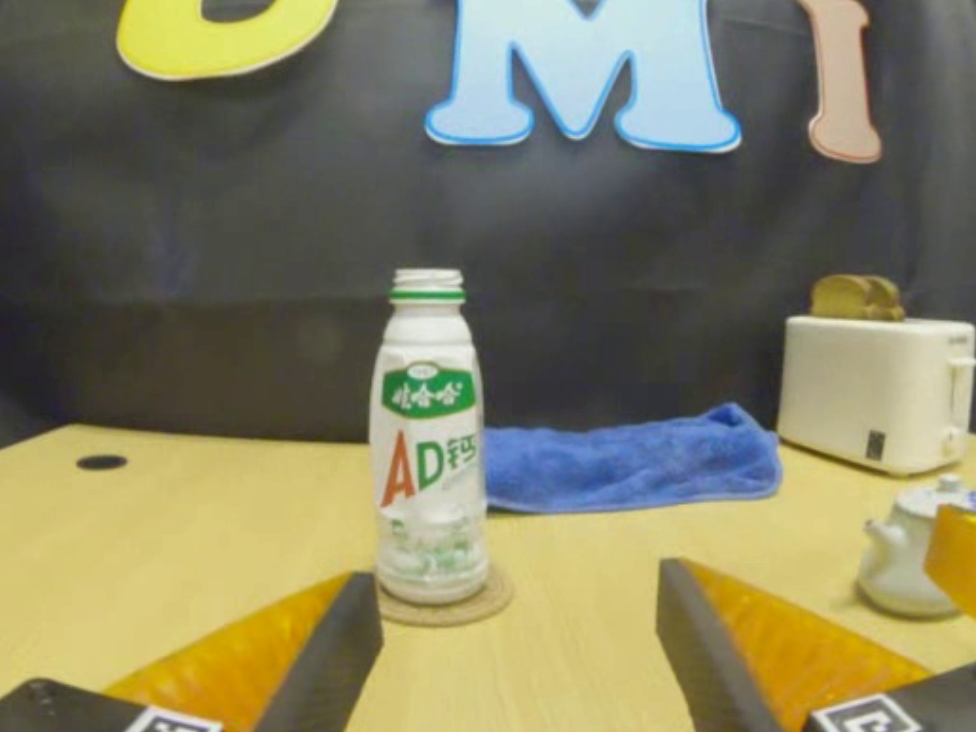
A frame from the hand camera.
Would light from a torch held at the bottle at pixel (x=425, y=380) have to travel right or left across the picture to reach the white teapot? right
If the image were flipped so that left becomes right, which side of the white teapot would the bottle at pixel (x=425, y=380) be on, right or left? right
After exchanging the positions of the bottle at pixel (x=425, y=380) and the white toaster, would the camera see the white toaster as the more distant of the two? no
If the two objects were slid sideways until they lined up along the camera's line of sight, which would block the other from view, the bottle at pixel (x=425, y=380) or the white toaster? the bottle
If the white toaster swapped spots with whatever lies at the centre of the frame, would the white toaster head right or left? left
Viewed in portrait after an anticlockwise quarter-turn, does the white toaster lie toward the bottom or top? top
